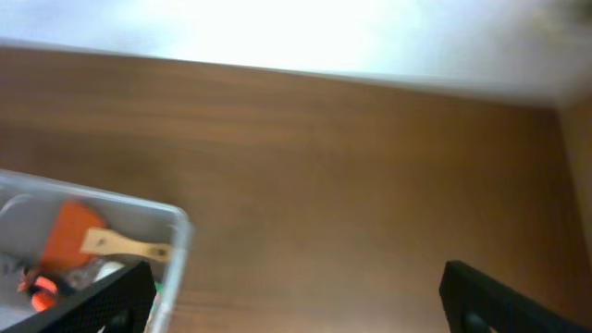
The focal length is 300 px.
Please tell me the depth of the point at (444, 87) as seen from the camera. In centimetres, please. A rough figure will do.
About 57 centimetres.
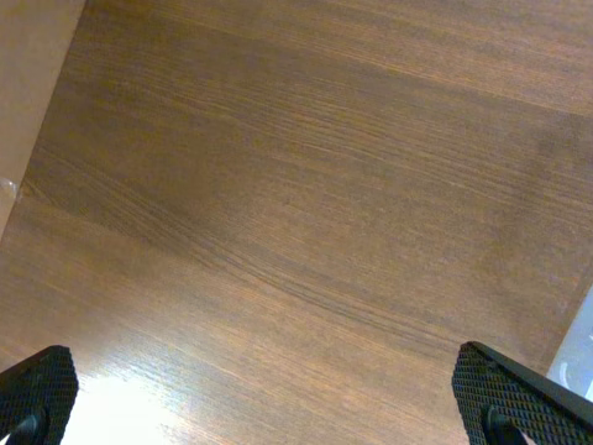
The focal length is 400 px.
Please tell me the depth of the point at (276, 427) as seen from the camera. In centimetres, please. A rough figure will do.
About 43 centimetres.
